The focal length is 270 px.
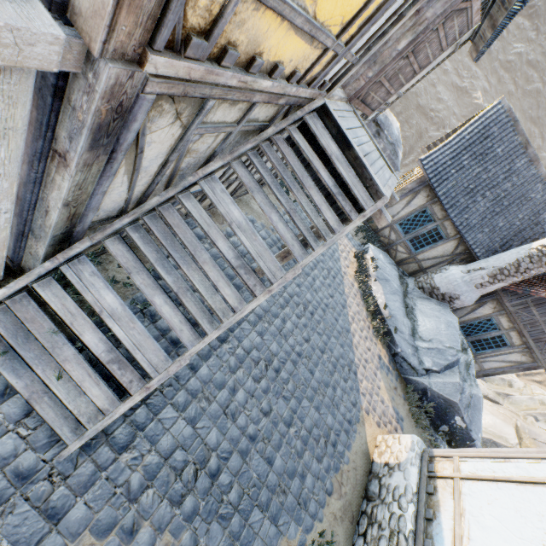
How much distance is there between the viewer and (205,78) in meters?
2.01

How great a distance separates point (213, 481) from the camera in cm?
375

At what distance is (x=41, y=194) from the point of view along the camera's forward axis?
7.61ft

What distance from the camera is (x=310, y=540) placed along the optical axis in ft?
14.3

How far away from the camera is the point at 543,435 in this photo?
27688mm

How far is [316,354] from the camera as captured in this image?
250 inches

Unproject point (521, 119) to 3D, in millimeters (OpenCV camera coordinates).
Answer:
(61317, -37758, 67312)

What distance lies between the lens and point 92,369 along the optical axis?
3010 mm

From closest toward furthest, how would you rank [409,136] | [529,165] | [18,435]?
[18,435], [529,165], [409,136]

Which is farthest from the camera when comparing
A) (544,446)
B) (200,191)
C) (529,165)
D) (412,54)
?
(544,446)

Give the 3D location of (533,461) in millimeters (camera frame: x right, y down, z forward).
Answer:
(4397, 3173, 4605)

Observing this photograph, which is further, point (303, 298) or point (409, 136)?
point (409, 136)

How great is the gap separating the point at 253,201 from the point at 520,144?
10.8 m

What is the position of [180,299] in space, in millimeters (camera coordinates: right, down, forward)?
(-1104, 320, 3256)

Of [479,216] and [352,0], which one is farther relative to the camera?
[479,216]

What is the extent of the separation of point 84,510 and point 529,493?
621 centimetres

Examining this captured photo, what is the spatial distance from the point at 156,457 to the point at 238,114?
4.17 m

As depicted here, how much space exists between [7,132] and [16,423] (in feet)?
9.10

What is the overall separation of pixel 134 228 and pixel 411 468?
6692 millimetres

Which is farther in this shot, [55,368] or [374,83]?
[374,83]

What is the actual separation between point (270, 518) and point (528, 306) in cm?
1155

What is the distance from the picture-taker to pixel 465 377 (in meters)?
9.06

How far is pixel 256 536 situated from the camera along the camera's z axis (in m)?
3.84
